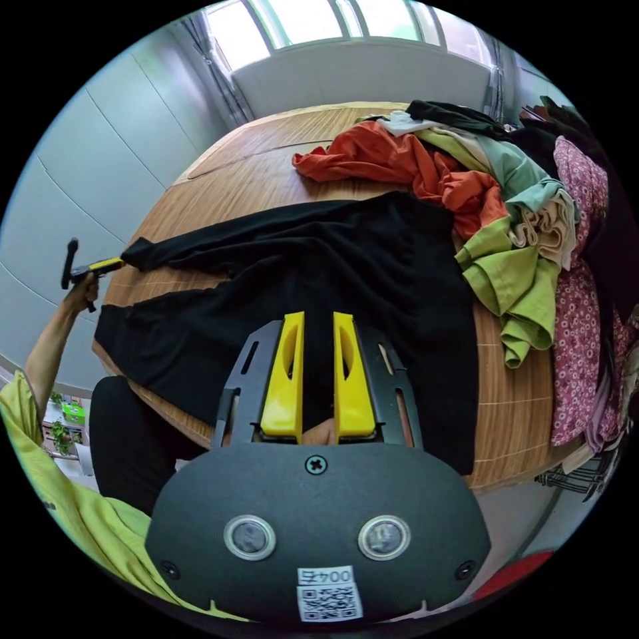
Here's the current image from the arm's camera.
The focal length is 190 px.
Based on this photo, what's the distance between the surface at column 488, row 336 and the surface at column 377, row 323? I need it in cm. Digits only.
19.9
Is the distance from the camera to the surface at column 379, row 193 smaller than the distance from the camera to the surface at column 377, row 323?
Nope.
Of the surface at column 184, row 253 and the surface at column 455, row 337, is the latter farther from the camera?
Nope.
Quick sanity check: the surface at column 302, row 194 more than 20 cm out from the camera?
Yep.
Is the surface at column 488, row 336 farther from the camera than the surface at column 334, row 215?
Nope.
